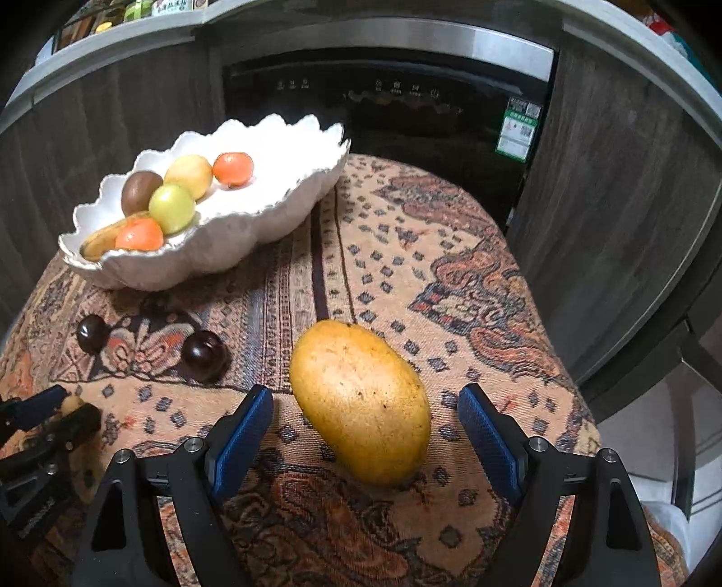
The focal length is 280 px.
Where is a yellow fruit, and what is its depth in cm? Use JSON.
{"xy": [359, 394], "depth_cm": 10.0}
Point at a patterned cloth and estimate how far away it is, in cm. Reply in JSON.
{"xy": [400, 253], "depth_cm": 20.9}
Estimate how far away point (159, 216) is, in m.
0.185
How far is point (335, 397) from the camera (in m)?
0.101
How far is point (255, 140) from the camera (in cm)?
28.0
